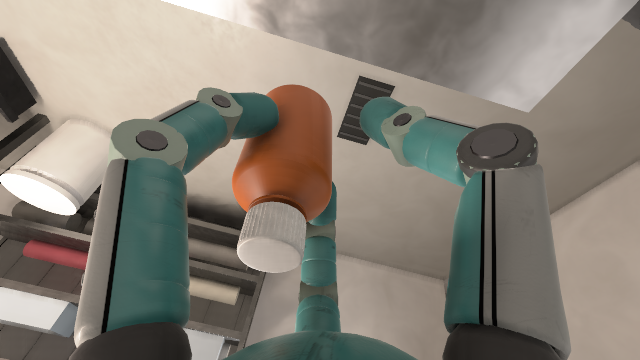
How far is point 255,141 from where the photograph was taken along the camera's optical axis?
0.118 meters

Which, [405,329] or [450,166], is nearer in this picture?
[450,166]

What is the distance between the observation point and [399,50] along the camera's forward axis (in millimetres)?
481

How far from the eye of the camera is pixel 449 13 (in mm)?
429

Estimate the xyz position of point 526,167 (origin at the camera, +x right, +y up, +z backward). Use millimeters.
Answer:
(48, 3, -66)

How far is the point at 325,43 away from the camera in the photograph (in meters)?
0.491

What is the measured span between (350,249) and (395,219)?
72.3 cm

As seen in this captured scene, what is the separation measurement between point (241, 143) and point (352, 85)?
908 millimetres

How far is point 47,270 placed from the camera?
226.8 cm

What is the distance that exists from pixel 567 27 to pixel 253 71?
55.59 inches

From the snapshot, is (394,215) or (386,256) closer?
(394,215)

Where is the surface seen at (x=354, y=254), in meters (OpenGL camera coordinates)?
(0.367, -0.792, -2.985)

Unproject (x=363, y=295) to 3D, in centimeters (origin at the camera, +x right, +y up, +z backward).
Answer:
(43.5, -115.4, -280.6)

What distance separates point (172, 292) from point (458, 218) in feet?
0.209

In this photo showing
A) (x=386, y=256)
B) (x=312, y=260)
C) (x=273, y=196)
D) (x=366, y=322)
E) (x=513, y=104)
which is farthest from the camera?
(x=386, y=256)

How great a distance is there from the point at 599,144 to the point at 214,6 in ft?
6.758

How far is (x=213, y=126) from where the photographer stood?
92 millimetres

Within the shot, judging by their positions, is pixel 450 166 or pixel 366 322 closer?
pixel 450 166

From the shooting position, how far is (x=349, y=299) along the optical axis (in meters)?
2.750

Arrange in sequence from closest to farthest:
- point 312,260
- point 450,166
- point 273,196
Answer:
point 450,166 < point 273,196 < point 312,260

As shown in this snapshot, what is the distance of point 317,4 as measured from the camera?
44.7 cm

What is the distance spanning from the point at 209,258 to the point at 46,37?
1.794 metres

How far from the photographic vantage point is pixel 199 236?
2.506 metres
